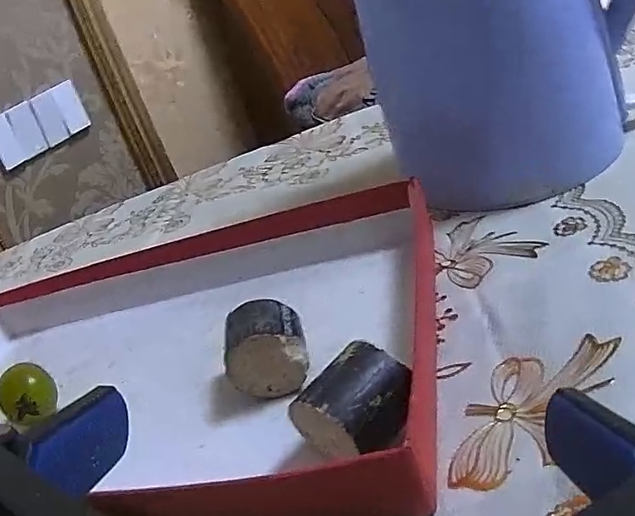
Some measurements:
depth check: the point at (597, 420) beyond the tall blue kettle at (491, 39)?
No.
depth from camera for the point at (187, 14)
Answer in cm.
118.9
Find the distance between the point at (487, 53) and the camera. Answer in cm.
31.8
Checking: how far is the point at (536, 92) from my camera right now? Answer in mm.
322
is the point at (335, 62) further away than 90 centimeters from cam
Yes.
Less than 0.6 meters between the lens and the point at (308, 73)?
No.
